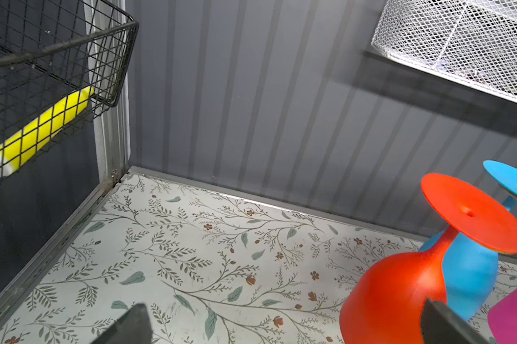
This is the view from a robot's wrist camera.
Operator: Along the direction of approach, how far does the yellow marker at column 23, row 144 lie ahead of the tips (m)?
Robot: Roughly 0.104 m.
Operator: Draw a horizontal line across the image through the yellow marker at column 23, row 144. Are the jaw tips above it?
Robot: No.
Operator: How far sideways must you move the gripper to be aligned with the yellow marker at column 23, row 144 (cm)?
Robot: My estimate is 16.7 cm to the left.
